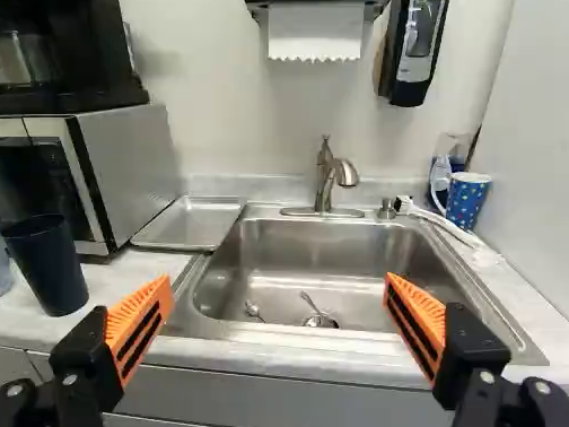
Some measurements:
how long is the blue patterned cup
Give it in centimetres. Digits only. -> 13.5
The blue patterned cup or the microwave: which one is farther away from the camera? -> blue patterned cup
